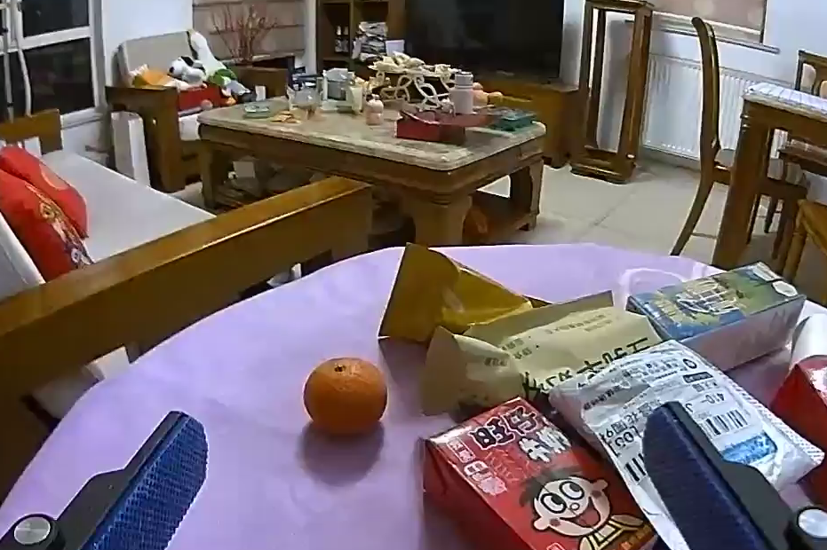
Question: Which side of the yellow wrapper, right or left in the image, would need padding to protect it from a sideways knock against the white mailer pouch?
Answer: right

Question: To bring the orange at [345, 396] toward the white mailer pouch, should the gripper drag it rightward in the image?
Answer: yes

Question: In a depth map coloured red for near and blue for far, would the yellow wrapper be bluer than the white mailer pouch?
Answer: yes

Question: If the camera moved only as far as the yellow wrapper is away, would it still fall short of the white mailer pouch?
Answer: no

